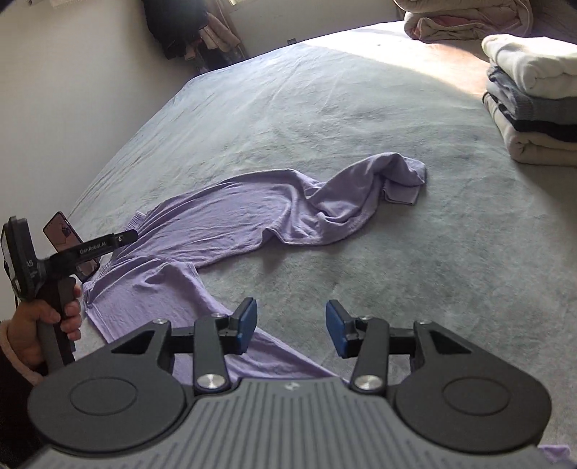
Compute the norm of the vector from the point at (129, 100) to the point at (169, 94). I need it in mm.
Around 452 mm.
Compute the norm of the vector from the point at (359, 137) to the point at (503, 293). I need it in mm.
Around 314 mm.
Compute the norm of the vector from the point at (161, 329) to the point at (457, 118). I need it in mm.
Around 460 mm.
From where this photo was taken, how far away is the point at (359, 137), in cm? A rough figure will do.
I'd say 40 cm.
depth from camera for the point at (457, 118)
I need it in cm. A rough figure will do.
Around 33 cm.
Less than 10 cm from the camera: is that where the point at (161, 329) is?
Yes
